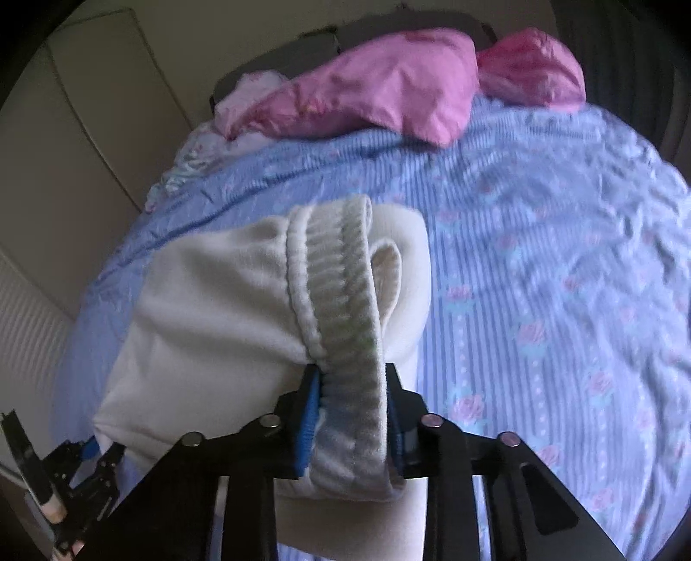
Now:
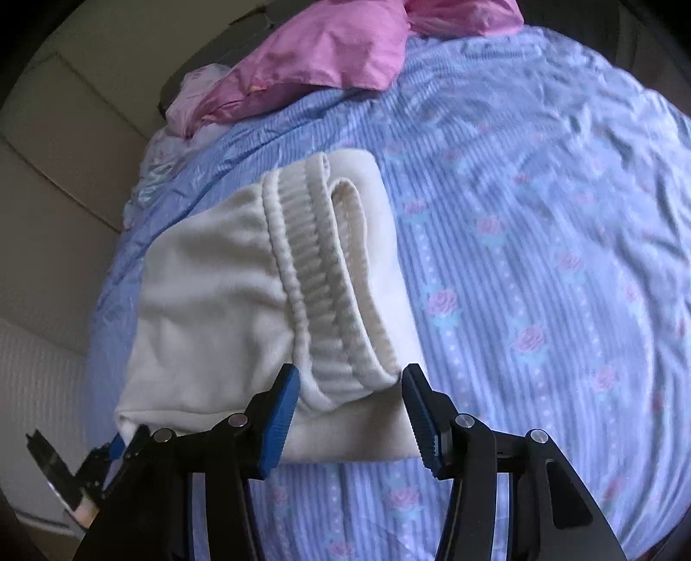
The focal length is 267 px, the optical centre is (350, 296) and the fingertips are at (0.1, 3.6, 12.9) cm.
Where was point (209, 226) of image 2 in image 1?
[223, 252]
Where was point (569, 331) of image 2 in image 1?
[582, 456]
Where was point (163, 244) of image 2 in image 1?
[173, 254]
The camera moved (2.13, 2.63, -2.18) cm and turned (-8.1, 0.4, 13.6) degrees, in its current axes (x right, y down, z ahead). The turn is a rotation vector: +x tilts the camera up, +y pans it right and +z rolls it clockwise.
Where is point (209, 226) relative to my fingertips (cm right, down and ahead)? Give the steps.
Same point in image 1: (223, 252)
Lens distortion: too large to triangulate
Depth by eye ≈ 19.6 cm
Right of the camera ≈ -11.8 cm
Down from the camera ≈ -5.9 cm
Offset = (right, down, depth) − fingertips = (-11.8, -5.9, 19.6) − (0.1, 3.6, 12.9) = (-11.9, -9.5, 6.7) cm
Would closing now pinch that exact spot? no
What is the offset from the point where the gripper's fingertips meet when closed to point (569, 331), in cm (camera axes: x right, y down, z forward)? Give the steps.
Same point in image 1: (582, 456)
Lens distortion: too large to triangulate
Depth by eye ≈ 12.7 cm
Right of the camera ≈ 14.1 cm
Down from the camera ≈ 2.3 cm
Offset = (right, down, depth) − fingertips = (14.1, 2.3, 12.7) − (0.1, 3.6, 12.9) = (14.0, -1.3, -0.2) cm
Would closing now pinch that exact spot? no
